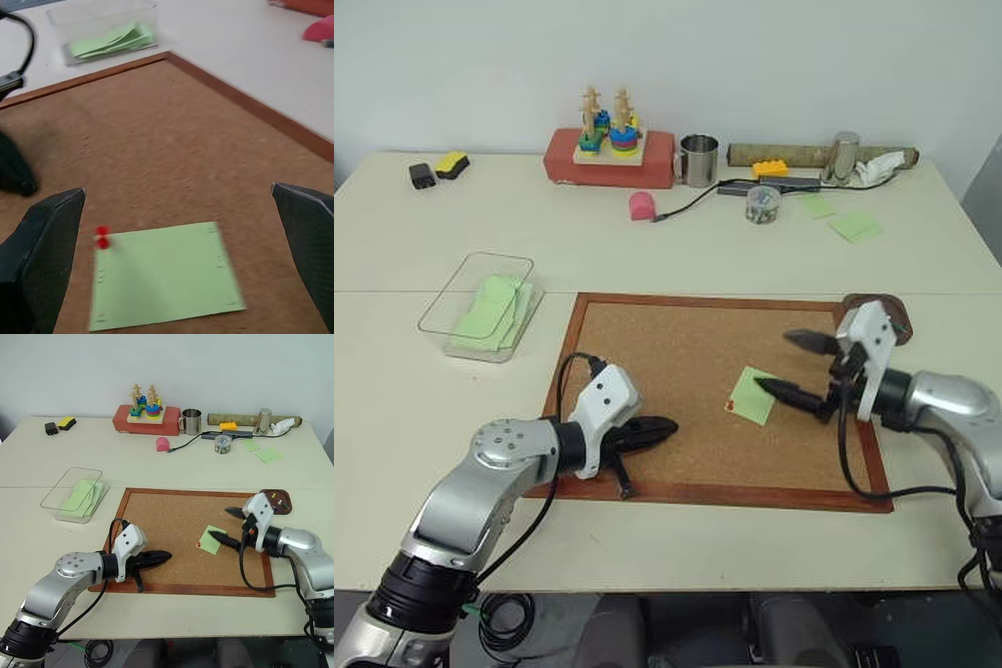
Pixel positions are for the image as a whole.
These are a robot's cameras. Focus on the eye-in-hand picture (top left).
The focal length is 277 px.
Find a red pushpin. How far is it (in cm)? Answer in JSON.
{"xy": [102, 240], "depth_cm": 15.7}
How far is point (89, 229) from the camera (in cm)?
16.7
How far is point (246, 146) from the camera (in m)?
0.213
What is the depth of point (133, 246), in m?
0.157
